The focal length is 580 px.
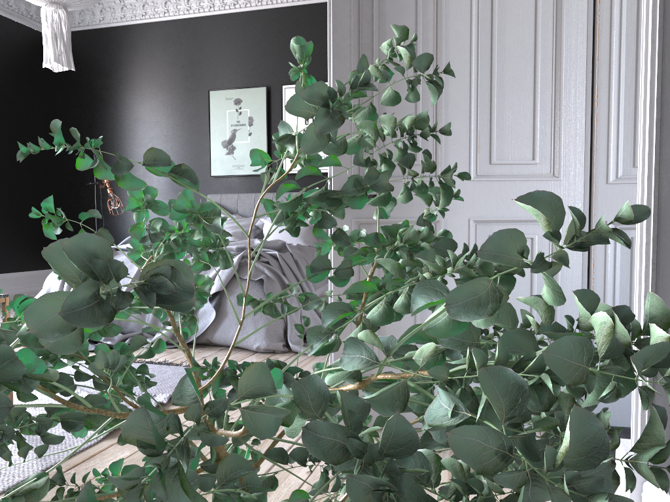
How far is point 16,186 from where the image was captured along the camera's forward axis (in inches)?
286

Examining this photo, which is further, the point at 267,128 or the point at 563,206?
the point at 267,128

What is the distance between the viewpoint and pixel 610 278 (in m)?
2.45

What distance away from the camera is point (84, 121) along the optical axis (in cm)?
782

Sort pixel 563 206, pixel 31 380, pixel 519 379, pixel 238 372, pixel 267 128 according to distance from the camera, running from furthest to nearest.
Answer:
pixel 267 128 → pixel 238 372 → pixel 31 380 → pixel 563 206 → pixel 519 379

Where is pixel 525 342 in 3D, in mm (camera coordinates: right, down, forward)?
(129, 55, 395)

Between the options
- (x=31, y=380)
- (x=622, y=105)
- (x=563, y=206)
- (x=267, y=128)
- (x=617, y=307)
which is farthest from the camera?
(x=267, y=128)

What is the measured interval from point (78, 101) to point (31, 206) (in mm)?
1561

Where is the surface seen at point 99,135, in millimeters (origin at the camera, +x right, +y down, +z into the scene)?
(-3147, -1700, 7762)

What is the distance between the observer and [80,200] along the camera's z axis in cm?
791

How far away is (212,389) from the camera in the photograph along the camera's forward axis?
68cm

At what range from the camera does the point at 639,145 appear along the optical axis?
4.35ft

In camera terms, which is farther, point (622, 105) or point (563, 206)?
point (622, 105)

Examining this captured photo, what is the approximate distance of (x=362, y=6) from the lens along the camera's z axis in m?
2.41

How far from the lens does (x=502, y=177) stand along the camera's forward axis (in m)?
2.43

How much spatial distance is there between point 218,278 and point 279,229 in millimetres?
2140

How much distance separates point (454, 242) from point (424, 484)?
34 cm

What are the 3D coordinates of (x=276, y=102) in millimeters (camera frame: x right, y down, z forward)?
(-712, -1951, 7056)

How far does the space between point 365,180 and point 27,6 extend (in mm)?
8397

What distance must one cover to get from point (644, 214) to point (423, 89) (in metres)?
2.23

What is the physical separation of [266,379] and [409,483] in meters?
0.11

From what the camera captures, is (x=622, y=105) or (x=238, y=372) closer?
(x=622, y=105)

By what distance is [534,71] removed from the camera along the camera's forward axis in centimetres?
241
